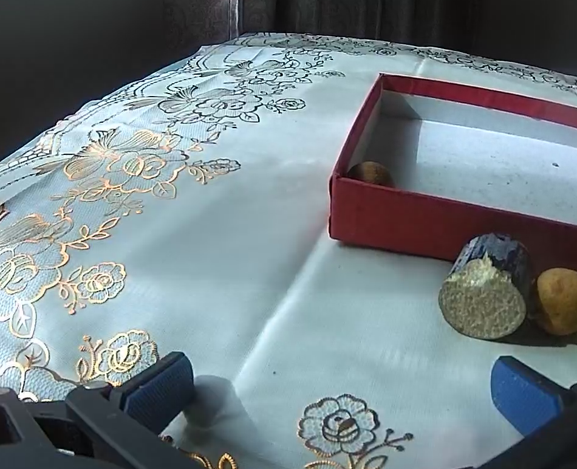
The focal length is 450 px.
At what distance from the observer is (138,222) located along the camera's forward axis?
23.4cm

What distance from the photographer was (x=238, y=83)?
1.430ft

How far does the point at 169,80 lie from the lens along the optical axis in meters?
0.463

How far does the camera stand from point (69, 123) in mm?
372

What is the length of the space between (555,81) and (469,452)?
549mm

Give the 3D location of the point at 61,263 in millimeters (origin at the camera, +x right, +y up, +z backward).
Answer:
(-114, -13, -206)

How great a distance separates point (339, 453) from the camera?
0.125 metres

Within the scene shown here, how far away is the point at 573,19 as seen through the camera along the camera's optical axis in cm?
95.0

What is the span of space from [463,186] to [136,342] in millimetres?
201

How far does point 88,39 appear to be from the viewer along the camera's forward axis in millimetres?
683

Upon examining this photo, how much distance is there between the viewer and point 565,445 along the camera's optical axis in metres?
0.063

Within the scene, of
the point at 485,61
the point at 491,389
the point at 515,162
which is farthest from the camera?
the point at 485,61

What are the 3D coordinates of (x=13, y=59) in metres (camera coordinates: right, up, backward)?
(-0.461, 0.286, -0.607)

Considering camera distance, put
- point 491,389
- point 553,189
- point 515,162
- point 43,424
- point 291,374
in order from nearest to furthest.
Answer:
point 43,424
point 491,389
point 291,374
point 553,189
point 515,162

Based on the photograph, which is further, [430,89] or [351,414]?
[430,89]

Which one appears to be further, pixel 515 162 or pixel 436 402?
pixel 515 162

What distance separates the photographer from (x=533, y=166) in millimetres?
280

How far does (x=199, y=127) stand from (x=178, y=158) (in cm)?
5.3

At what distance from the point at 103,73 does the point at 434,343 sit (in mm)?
761

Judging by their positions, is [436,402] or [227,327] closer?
[436,402]

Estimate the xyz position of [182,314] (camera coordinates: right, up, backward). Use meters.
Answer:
(-0.043, -0.032, -0.178)

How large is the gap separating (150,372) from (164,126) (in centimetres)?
26.2

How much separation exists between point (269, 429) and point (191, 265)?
93 mm
